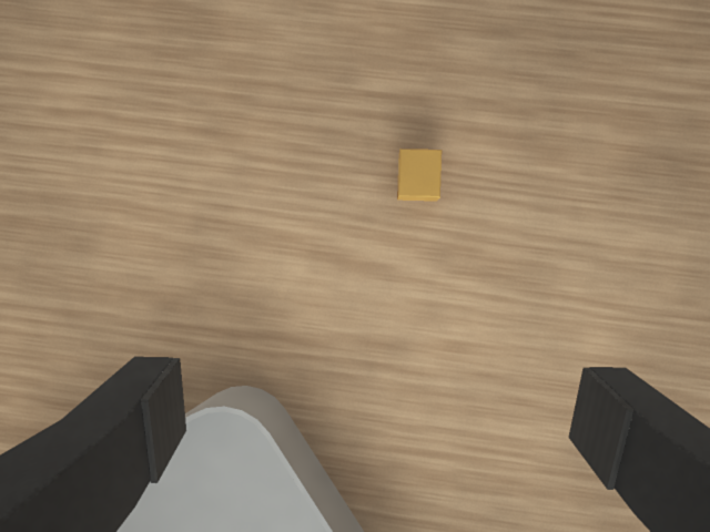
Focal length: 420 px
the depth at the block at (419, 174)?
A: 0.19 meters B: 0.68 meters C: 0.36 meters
A
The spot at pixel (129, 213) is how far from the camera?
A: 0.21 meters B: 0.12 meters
A
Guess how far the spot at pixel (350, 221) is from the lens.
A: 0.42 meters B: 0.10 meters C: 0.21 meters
C
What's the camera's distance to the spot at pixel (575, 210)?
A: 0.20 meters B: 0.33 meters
A
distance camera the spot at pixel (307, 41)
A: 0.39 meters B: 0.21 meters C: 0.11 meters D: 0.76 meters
B
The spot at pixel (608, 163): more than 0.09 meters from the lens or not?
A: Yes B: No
A
